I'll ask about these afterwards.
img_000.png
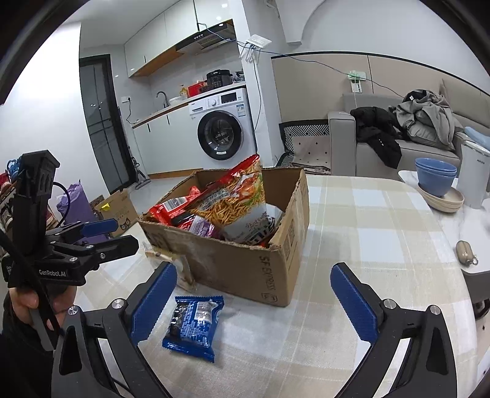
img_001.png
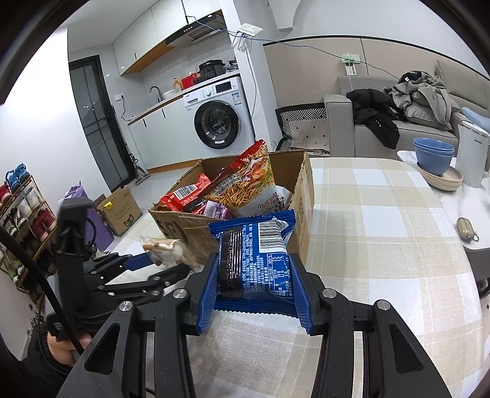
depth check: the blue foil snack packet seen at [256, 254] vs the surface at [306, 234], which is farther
surface at [306, 234]
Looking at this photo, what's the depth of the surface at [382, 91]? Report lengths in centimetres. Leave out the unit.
120.4
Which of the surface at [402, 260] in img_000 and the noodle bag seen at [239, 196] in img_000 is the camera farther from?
surface at [402, 260] in img_000
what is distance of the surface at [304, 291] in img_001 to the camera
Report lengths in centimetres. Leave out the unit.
7.7
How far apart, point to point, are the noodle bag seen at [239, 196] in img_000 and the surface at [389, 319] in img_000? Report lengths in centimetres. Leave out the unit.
14.2
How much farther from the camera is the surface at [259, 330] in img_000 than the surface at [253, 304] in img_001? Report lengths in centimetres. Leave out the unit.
7.6
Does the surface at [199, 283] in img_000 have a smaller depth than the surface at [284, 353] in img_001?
No
